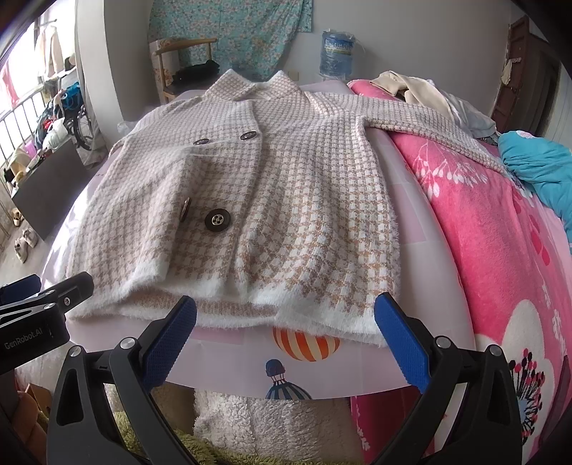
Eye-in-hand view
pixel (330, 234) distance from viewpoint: 21.1 centimeters
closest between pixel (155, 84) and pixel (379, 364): pixel (379, 364)
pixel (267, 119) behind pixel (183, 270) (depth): 18.3 centimeters
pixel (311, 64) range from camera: 148.7 centimeters
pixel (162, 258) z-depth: 17.6 centimeters
